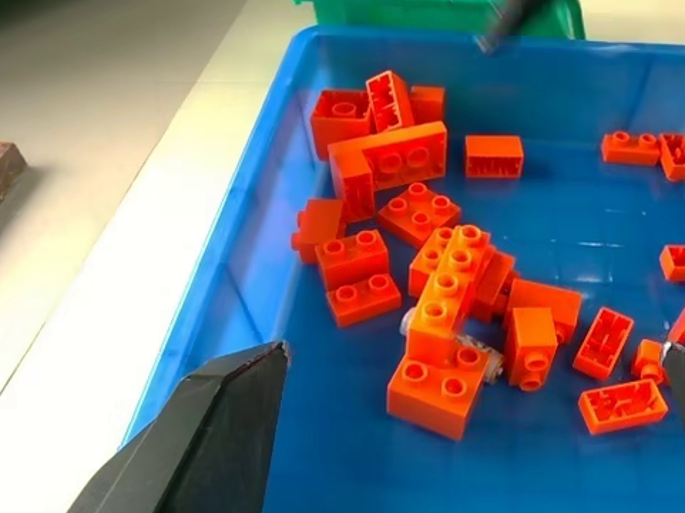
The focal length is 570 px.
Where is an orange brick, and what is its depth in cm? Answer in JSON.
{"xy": [530, 352], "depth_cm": 21.0}
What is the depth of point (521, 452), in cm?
21.2
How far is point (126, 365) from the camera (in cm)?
23.6
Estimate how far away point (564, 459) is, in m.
0.211
